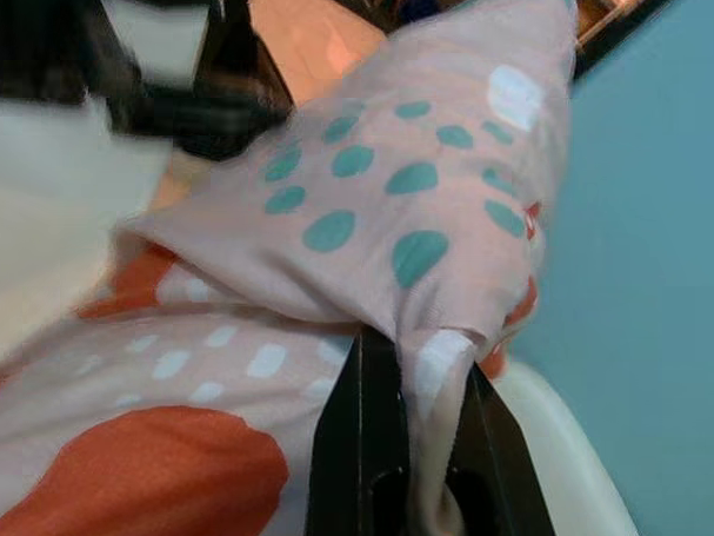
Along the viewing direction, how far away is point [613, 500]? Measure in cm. around 38.2 cm
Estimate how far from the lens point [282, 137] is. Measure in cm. around 16.4 cm
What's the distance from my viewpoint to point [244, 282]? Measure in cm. around 12.2 cm
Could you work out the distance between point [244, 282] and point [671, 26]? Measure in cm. around 41.5 cm
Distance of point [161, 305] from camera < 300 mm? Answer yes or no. yes
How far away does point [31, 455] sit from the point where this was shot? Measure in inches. around 4.1 in
